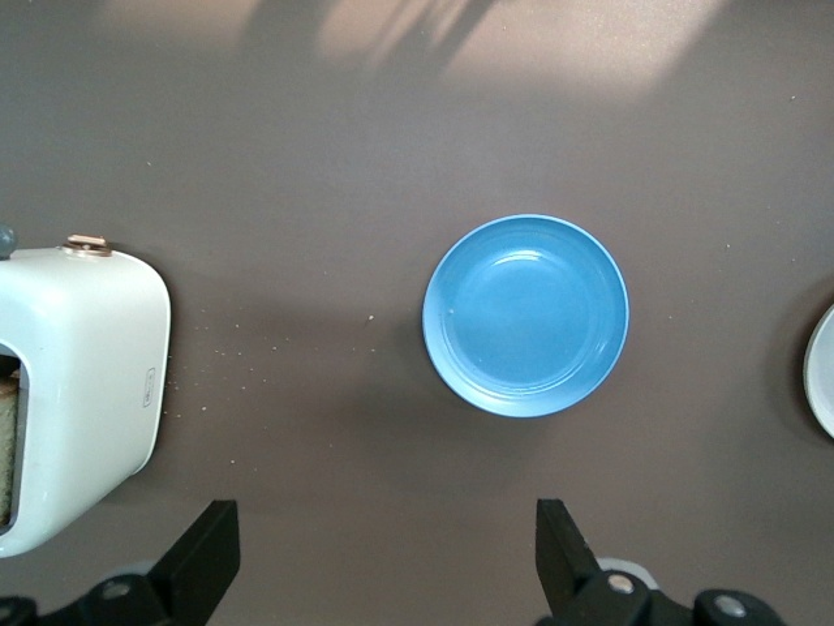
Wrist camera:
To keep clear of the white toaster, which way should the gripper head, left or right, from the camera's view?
right

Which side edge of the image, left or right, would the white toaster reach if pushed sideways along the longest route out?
right

